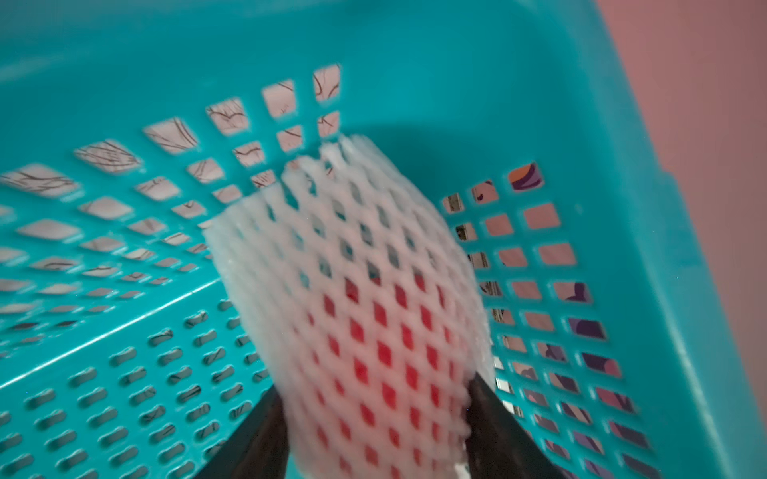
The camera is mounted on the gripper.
[request] Is the teal basket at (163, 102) higher or lower than the gripper's aim point in the wrist camera, and by what distance (m)? Leave out the unit. Count up as positive.
[reply] +0.086
[request] the depth at the teal basket (m)? Leave out the unit.
[reply] 0.046
[request] Relative to the hand, does the teal basket fall on the left or right?
[reply] left
